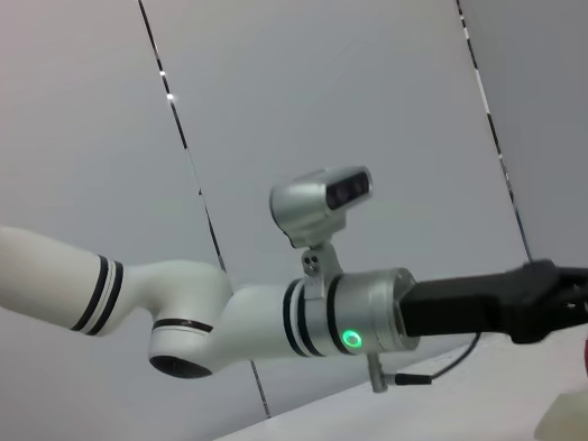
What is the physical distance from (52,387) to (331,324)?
18.72 inches

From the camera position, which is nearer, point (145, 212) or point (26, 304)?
point (26, 304)

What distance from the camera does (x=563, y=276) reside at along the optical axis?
1.380 ft

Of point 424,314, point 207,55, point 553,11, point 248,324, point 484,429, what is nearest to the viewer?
point 424,314

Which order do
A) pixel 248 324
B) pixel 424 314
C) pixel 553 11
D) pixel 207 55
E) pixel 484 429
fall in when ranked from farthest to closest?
1. pixel 207 55
2. pixel 553 11
3. pixel 484 429
4. pixel 248 324
5. pixel 424 314

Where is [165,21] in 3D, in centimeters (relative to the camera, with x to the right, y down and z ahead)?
(-16.3, -25.2, 87.4)

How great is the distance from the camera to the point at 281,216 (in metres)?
0.47

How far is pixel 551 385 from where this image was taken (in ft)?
2.26

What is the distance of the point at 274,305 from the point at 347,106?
459 millimetres

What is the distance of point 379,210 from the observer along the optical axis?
0.91 m

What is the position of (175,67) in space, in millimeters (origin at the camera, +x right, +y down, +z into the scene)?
(-151, -194, 874)

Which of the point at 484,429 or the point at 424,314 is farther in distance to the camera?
the point at 484,429

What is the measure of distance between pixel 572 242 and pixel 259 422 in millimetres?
456

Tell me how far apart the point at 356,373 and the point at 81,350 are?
35.2 centimetres

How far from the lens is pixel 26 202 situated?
829mm

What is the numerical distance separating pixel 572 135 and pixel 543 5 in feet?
0.50

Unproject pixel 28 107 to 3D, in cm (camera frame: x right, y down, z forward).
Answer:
(-32.2, -13.7, 83.6)

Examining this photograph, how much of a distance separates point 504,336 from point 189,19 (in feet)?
1.92

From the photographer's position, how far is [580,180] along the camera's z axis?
80.3 centimetres

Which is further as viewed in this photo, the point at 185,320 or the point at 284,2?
the point at 284,2

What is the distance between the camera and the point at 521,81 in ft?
2.81

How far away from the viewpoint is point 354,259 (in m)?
0.91

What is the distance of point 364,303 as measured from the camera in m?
0.47
